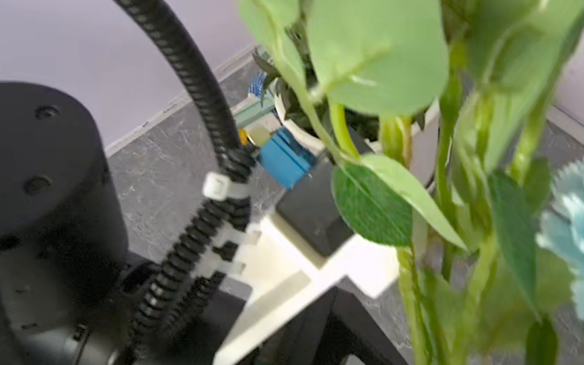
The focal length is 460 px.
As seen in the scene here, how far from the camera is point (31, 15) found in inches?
22.27

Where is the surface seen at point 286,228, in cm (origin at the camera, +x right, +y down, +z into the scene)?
(0.0, 1.4, 15.6)

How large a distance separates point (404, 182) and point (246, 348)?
8.9 cm

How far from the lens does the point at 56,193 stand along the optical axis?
0.468 feet

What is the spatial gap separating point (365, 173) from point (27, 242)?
0.309 feet

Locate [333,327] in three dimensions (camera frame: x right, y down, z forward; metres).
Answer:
(0.020, 0.059, 0.203)

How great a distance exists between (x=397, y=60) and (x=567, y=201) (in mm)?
49

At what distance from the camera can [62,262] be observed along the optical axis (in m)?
0.152

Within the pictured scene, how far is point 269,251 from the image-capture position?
17.2 cm

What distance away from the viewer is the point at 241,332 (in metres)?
0.173

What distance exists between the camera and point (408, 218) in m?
0.130

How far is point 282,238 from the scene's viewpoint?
15.6 cm

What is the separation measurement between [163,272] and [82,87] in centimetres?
55.5

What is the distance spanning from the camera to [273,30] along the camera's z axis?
10.5cm

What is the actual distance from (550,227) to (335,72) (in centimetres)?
5.8

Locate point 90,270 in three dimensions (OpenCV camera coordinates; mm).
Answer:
(-63, 26, 163)

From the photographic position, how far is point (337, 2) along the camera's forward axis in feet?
0.285
